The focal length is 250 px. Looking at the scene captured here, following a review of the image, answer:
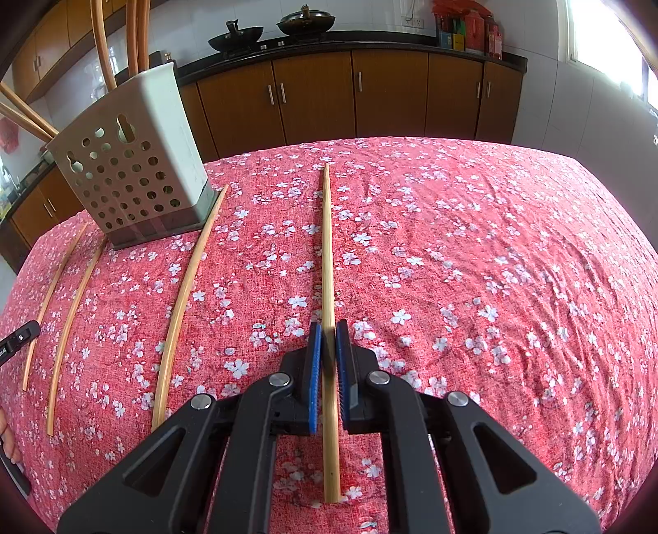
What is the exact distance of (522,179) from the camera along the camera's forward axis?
22.6cm

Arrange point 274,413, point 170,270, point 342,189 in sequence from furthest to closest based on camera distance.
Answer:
1. point 342,189
2. point 170,270
3. point 274,413

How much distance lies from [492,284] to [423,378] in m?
0.080

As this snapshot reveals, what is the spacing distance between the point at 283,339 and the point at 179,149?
0.160 m

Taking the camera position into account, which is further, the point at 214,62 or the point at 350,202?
the point at 214,62

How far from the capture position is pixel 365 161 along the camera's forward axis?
0.823 ft

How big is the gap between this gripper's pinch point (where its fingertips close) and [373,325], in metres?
0.023

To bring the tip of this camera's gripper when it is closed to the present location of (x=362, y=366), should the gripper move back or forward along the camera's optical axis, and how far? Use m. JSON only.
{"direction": "back", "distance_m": 0.040}

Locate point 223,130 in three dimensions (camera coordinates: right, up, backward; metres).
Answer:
(-0.541, 0.703, -1.087)

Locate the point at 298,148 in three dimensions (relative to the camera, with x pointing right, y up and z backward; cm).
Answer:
(-3.6, 14.4, -28.3)

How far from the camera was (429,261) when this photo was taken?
157mm

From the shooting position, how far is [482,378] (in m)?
0.103

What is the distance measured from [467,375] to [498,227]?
0.437ft

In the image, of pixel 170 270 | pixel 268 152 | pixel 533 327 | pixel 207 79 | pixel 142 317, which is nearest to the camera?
pixel 533 327

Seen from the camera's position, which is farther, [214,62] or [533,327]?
[214,62]

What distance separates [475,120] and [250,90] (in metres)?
1.301

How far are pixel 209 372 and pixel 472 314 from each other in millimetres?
151

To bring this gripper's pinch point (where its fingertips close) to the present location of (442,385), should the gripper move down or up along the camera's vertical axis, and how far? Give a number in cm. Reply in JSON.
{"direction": "down", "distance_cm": 2.1}

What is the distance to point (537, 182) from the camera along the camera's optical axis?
22.4 centimetres

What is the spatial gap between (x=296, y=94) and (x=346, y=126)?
1.053 feet

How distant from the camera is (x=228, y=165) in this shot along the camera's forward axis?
0.273 meters

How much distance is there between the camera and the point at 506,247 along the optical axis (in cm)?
16.0

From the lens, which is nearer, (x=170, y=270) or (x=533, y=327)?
(x=533, y=327)

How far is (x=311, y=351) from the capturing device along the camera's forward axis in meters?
0.096

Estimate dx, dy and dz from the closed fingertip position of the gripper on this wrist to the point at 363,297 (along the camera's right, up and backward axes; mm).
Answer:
(19, 19, -14)

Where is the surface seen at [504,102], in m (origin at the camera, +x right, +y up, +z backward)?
(1.120, 1.050, -1.062)

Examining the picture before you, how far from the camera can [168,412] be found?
0.102 m
